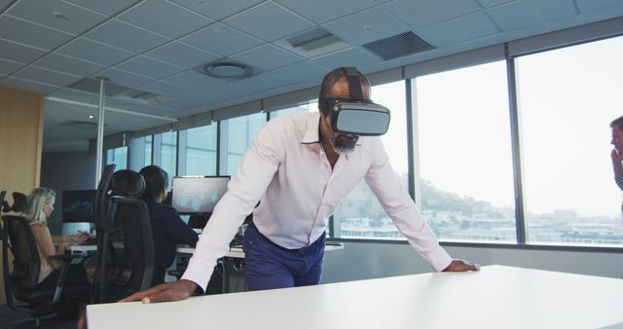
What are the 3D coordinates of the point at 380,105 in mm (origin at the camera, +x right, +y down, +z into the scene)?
(171, -147, 1080)

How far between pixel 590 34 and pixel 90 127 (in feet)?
25.1

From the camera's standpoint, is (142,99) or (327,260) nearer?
(327,260)

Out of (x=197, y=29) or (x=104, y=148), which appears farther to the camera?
(x=104, y=148)

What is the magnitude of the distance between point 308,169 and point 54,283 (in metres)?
2.71

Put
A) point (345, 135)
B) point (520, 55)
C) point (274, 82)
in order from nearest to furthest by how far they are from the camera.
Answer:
point (345, 135) → point (520, 55) → point (274, 82)

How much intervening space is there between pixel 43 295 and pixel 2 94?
337 centimetres

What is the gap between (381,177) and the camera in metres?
1.60

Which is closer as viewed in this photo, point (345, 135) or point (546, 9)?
point (345, 135)

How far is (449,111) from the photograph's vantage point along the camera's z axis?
4.55 metres

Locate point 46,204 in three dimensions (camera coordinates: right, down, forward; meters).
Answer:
(-2.13, 0.32, 3.48)

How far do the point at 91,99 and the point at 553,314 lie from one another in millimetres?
6378

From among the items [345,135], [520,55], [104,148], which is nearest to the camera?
[345,135]

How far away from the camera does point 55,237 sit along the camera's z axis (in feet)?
13.1

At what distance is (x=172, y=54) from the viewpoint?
4297 millimetres

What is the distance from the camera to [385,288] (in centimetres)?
108

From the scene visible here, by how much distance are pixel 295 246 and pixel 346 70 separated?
0.68 meters

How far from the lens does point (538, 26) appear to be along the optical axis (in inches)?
144

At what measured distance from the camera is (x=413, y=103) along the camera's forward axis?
4.70 metres

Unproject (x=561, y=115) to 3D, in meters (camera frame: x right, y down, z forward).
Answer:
(2.22, -0.44, 3.86)

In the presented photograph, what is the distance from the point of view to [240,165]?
133 centimetres

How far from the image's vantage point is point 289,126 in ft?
4.75

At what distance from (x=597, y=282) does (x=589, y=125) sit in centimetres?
305
